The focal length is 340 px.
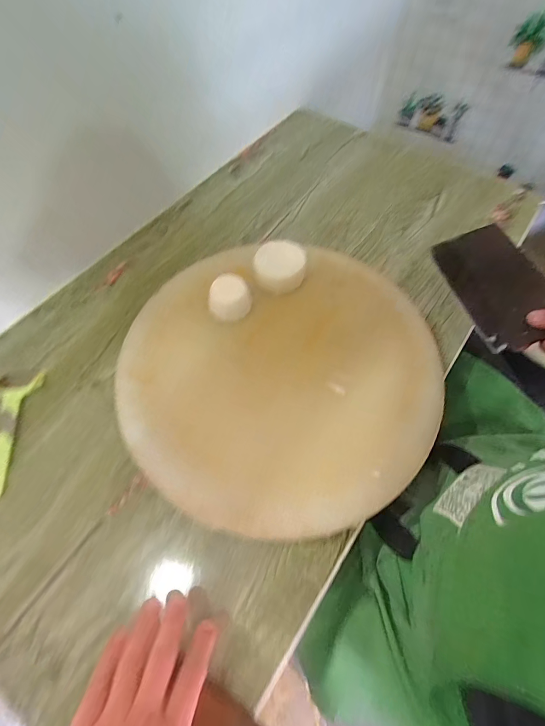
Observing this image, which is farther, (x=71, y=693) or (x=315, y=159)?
(x=315, y=159)

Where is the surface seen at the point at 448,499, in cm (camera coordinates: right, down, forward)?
(18.2, 14.2, 35.3)

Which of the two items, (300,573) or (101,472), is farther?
(101,472)

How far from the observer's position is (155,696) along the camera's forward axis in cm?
24.9

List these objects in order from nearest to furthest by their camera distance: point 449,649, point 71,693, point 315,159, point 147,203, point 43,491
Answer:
point 449,649, point 71,693, point 43,491, point 147,203, point 315,159

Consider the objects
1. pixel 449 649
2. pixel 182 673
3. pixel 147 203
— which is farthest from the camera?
pixel 147 203

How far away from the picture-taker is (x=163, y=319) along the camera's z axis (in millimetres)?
450

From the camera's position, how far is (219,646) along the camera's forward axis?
325 mm

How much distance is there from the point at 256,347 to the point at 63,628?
1.168ft

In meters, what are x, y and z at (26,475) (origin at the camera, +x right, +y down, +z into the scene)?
(-0.288, 0.131, 0.398)

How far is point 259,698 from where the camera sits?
0.31m

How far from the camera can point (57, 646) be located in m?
0.33

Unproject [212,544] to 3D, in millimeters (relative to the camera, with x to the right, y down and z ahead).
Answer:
(-64, 192, 361)

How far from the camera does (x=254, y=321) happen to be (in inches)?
18.36

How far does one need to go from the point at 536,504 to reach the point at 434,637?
129 millimetres

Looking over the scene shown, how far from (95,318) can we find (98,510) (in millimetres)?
274

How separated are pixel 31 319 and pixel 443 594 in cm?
60.4

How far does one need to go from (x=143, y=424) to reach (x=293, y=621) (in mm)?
257

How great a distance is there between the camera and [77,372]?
0.46 metres

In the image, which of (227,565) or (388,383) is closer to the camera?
(227,565)

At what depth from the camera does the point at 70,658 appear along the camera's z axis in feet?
1.06

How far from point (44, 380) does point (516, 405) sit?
652mm

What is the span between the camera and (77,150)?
51.6cm
